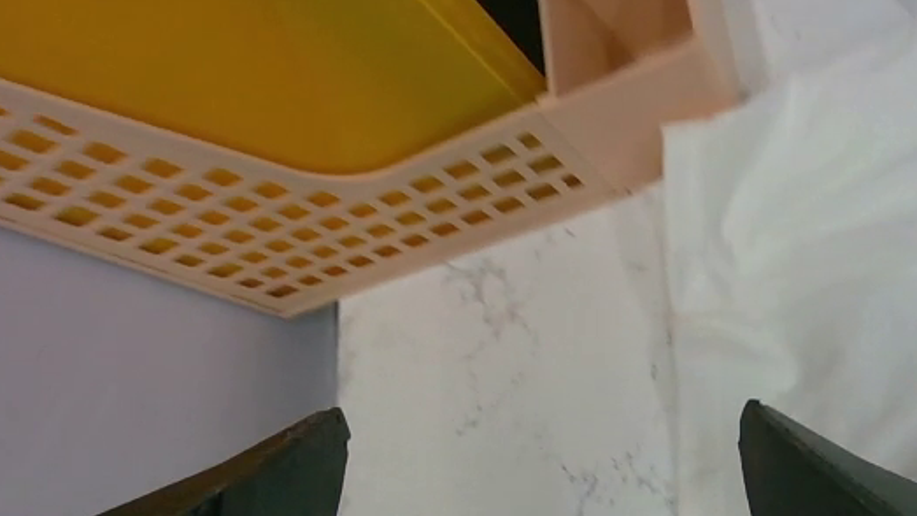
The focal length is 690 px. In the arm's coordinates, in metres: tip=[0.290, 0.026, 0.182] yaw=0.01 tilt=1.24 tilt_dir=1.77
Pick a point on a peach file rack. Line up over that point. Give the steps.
Peach file rack: at (228, 223)
Where the gripper would land: (746, 490)
Error right in the picture ≈ -0.221 m
Error up in the picture ≈ 0.136 m
Picture right, in the arm's axes = (cos(yaw), sin(yaw)) = (cos(0.01), sin(0.01)) = (1.000, 0.010)
Picture up, in the arm's axes = (-sin(yaw), cos(yaw)) = (-0.010, 1.000)
Move = error right × picture right + error up × picture up = -0.221 × (1.000, 0.010) + 0.136 × (-0.010, 1.000) = (-0.222, 0.134) m
New position = tip + move = (0.290, 0.026) + (-0.222, 0.134) = (0.068, 0.160) m
Distance to move = √((-0.222)² + 0.134²) = 0.259 m
Already lined up (within 0.02 m)? 0.259 ≥ 0.02, so no
